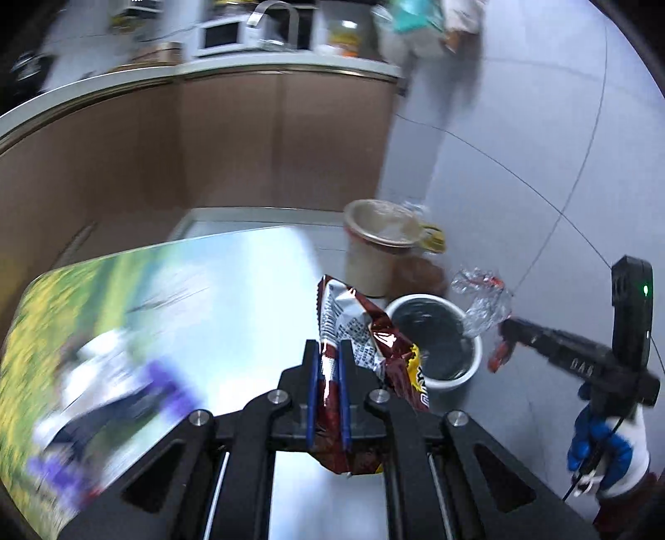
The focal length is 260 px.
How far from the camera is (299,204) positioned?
116.2 cm

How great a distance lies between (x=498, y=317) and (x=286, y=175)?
1041 mm

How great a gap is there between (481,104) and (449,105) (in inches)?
7.75

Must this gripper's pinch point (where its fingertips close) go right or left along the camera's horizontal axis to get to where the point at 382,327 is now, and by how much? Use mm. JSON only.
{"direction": "right", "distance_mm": 29}

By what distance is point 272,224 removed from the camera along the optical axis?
1.220 meters

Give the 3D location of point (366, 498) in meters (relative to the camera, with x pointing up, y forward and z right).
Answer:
(-0.182, 0.153, 0.031)

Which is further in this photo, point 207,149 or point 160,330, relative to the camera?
point 207,149

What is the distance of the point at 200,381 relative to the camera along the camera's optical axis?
214 millimetres

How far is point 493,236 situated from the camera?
542mm

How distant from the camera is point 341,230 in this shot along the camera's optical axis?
1236 mm

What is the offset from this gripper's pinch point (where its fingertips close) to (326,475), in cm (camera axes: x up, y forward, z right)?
(-12.8, 3.6, -0.2)

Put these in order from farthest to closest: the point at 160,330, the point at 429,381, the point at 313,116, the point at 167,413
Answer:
the point at 313,116 > the point at 429,381 > the point at 160,330 > the point at 167,413

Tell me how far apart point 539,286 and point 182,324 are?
0.610 m

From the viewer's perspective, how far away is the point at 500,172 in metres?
0.494

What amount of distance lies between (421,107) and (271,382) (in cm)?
91.6

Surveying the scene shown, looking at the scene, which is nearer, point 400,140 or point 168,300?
point 168,300

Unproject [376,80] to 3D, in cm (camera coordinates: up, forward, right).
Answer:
(77.4, 75.8, 18.4)

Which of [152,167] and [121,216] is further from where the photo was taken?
[152,167]

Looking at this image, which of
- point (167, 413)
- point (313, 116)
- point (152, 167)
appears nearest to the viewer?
point (167, 413)

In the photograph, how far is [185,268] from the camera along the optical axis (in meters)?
0.315

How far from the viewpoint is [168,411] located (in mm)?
163

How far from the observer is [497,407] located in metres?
0.473

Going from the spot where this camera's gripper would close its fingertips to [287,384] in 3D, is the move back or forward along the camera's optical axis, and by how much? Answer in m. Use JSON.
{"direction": "back", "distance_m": 0.045}

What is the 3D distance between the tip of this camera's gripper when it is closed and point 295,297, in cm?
17.8

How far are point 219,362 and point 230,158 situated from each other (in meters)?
1.013

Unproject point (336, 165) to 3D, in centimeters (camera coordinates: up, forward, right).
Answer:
(49.6, 102.7, 3.1)

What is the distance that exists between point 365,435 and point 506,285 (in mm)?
594
